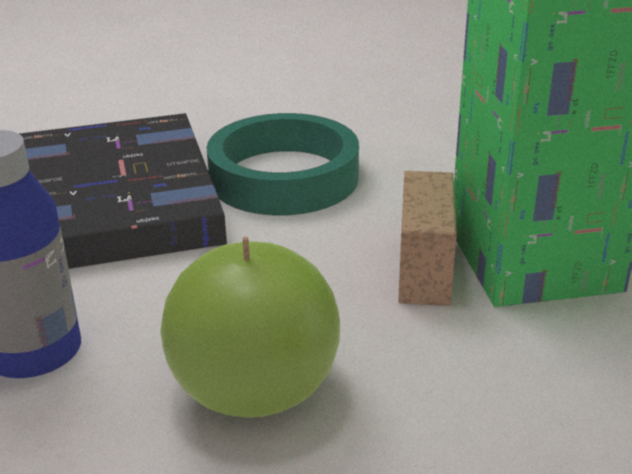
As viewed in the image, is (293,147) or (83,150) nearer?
(83,150)

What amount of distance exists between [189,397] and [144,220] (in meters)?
0.128

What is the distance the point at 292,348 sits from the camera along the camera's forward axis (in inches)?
13.78

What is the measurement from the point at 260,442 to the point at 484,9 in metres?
0.224

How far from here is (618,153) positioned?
415 millimetres

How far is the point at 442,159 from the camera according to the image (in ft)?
1.942

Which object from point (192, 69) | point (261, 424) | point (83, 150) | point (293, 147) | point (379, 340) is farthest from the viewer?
point (192, 69)

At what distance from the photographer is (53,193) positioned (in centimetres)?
51.7

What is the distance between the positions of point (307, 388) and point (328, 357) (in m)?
0.015

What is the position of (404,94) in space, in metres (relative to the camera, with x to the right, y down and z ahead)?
(0.068, -0.110, 0.687)

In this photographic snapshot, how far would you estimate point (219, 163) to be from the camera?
1.771ft

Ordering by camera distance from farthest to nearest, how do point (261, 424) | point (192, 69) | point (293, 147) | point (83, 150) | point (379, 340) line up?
point (192, 69) → point (293, 147) → point (83, 150) → point (379, 340) → point (261, 424)

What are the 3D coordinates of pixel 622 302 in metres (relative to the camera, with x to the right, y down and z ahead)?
(0.156, 0.033, 0.454)

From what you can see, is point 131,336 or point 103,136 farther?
point 103,136

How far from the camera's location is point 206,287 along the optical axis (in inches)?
13.99

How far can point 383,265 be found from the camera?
1.593ft

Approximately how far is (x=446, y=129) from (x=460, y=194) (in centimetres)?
15.3

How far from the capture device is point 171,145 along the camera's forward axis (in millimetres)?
569

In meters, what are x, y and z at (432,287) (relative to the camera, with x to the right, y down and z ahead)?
(0.058, 0.026, 0.448)

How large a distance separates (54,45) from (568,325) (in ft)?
1.784

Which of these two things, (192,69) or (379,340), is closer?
(379,340)

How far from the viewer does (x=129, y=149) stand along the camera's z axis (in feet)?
1.852

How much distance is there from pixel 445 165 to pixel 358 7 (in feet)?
1.114
